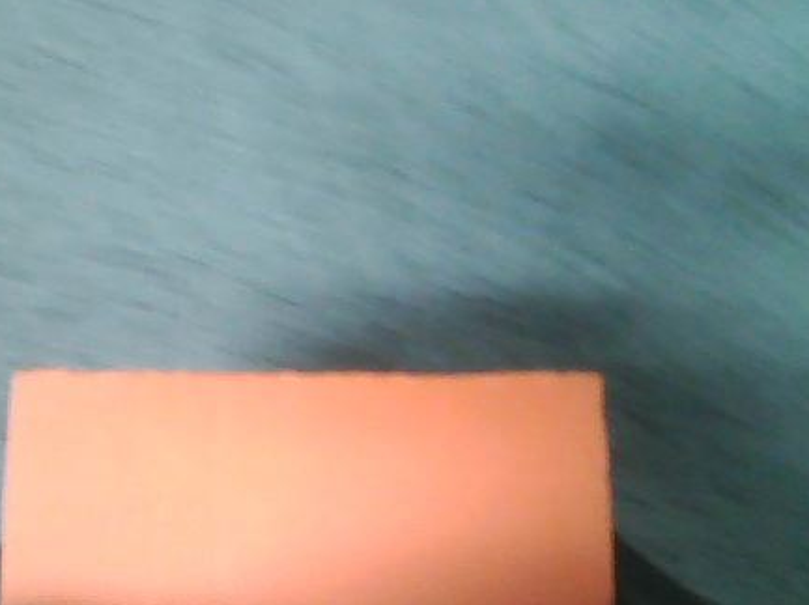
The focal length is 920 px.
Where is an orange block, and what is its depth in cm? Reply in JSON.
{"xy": [279, 581], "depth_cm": 8.3}
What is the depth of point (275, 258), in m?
0.197
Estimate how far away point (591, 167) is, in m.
0.194
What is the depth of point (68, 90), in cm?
20.7
